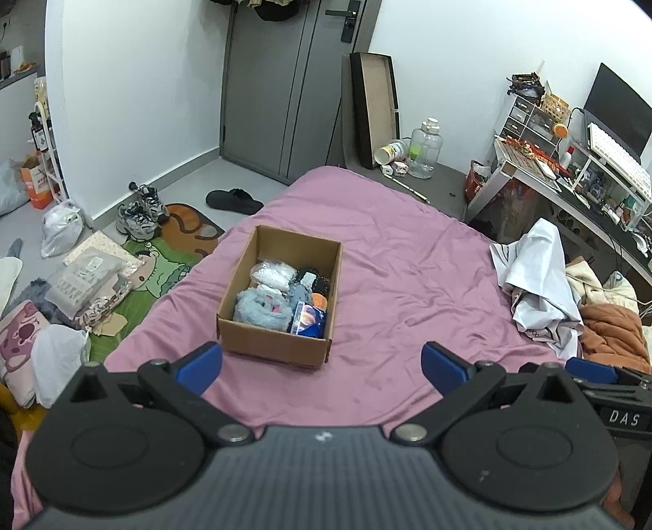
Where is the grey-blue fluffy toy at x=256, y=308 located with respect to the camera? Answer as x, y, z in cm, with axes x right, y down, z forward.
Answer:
[-9.1, 5.0, 41.3]
